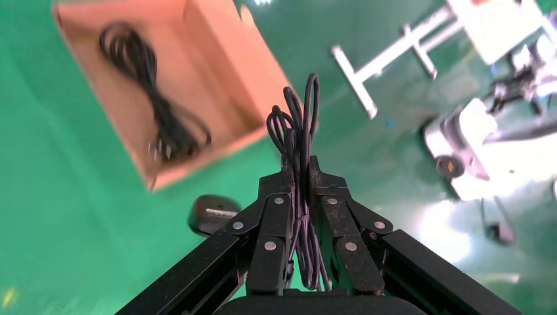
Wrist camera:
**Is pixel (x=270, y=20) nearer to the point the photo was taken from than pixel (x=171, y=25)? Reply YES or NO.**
NO

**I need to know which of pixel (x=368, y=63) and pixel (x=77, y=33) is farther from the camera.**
Pixel (x=368, y=63)

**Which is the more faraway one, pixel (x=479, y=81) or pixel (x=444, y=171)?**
Pixel (x=479, y=81)

